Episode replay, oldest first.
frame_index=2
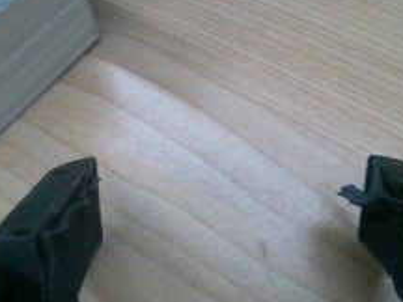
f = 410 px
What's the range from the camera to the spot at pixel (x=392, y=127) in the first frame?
roughly 12.2cm
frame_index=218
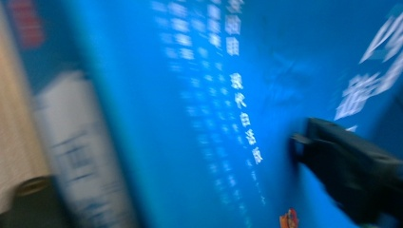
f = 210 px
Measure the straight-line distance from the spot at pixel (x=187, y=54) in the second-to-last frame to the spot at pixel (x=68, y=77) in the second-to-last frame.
roughly 3.9cm
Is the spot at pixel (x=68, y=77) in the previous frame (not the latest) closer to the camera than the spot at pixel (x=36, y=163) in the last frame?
nope
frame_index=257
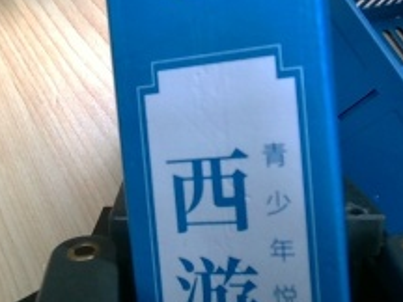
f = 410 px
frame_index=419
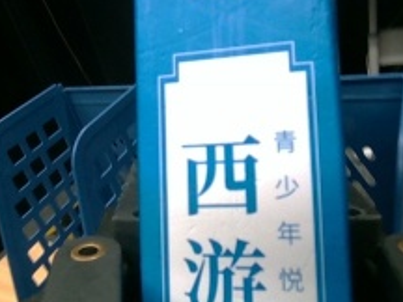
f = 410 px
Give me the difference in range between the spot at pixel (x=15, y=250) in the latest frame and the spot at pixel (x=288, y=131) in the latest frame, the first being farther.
roughly 22.3cm
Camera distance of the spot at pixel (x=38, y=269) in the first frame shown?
roughly 6.1cm
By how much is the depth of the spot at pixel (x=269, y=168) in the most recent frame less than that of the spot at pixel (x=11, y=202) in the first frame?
3.9cm
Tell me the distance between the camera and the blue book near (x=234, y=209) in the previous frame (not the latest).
roughly 6.7cm
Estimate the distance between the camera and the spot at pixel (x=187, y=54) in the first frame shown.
roughly 13.5cm
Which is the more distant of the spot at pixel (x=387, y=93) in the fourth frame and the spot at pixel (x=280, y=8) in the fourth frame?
the spot at pixel (x=387, y=93) in the fourth frame
